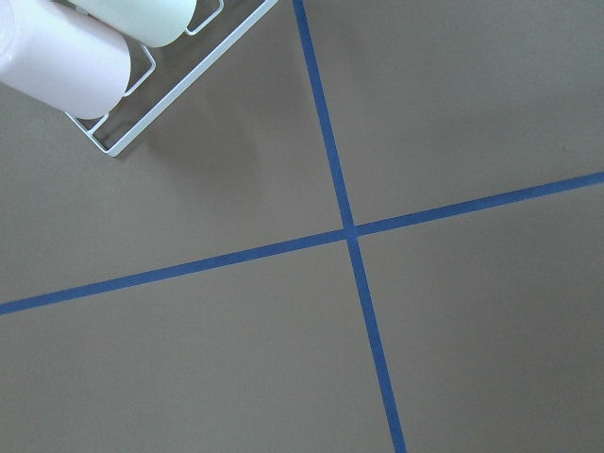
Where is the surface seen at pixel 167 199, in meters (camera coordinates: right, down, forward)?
(-0.125, -0.027, 0.407)

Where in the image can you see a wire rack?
(141,103)

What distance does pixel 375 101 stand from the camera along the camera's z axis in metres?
0.405

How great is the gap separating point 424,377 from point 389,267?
0.098 meters

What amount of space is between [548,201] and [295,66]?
0.850ft

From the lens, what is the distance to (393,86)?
0.406 metres

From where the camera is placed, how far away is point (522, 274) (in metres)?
0.381

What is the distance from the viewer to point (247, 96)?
1.355 ft

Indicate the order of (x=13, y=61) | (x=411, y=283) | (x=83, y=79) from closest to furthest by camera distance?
1. (x=13, y=61)
2. (x=83, y=79)
3. (x=411, y=283)

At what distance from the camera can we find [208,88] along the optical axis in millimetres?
416

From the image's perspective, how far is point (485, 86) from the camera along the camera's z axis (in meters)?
0.400

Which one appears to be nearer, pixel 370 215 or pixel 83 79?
pixel 83 79

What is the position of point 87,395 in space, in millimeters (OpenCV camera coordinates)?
(-193, 150, 393)

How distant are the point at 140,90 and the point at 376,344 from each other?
322mm

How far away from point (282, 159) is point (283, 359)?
0.590ft

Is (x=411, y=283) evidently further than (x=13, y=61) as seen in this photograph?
Yes

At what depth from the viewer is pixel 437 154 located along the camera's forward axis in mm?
396

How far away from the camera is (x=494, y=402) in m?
0.371
